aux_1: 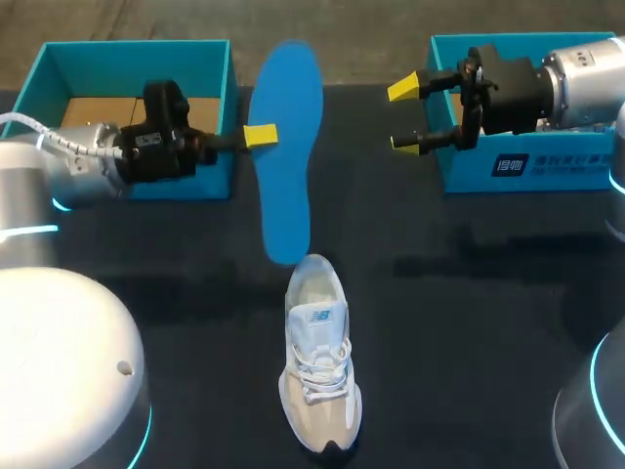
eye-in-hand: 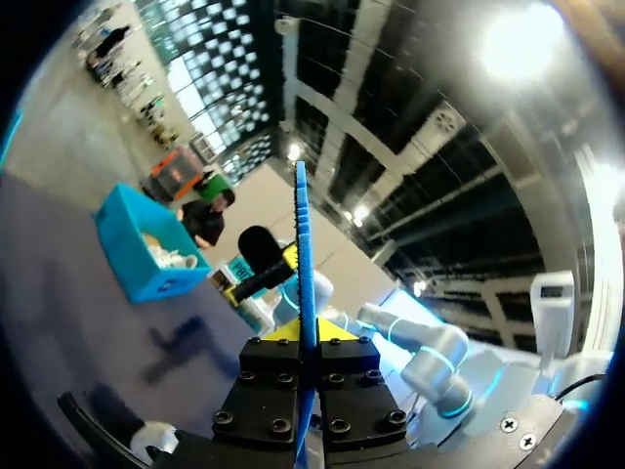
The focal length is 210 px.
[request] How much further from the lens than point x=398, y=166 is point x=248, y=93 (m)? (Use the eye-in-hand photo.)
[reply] Relative to the camera, point x=248, y=93 is deeper than point x=398, y=166 by 0.78 m.
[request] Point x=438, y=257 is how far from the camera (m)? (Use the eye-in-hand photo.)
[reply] Point x=438, y=257 sits 5.98 m from the camera.
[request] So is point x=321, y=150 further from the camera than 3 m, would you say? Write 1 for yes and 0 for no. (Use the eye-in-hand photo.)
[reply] 1
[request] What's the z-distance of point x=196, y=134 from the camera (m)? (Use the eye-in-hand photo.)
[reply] Measured from the camera, point x=196, y=134 is 2.93 m away.
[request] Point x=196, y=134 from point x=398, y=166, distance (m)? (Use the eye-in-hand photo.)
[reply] As the crow flies, point x=196, y=134 to point x=398, y=166 is 4.96 m.
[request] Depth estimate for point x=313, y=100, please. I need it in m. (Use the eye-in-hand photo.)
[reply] The distance between the lens and point x=313, y=100 is 5.68 m.
